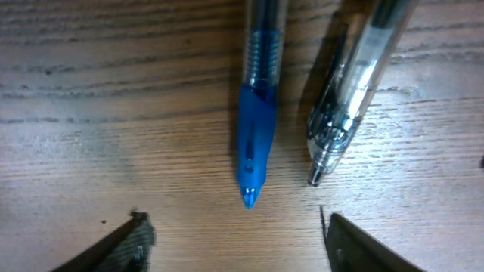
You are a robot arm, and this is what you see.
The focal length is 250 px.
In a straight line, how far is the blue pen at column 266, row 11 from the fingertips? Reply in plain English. The blue pen at column 266, row 11 sits 7.4 centimeters from the gripper's fingertips.
